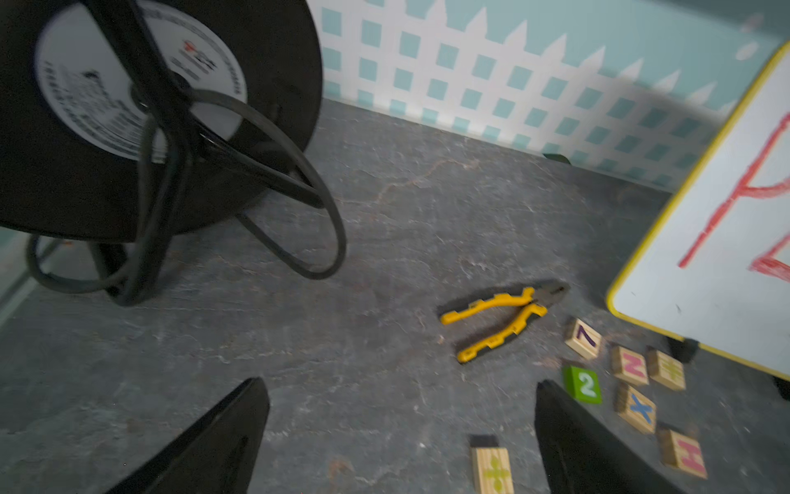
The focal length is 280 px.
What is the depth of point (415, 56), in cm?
43.3
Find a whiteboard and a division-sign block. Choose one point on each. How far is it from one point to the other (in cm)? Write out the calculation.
Whiteboard: at (700, 285), depth: about 30.2 cm
Division-sign block: at (629, 369), depth: about 30.7 cm
Difference across the image: about 11.5 cm
Depth difference = 30.7 - 30.2 = 0.5 cm
Distance = sqrt(difference across the image^2 + depth difference^2) = sqrt(11.5^2 + 0.5^2) = 11.5 cm
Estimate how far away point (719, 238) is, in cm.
28.3
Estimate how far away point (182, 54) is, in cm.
17.4
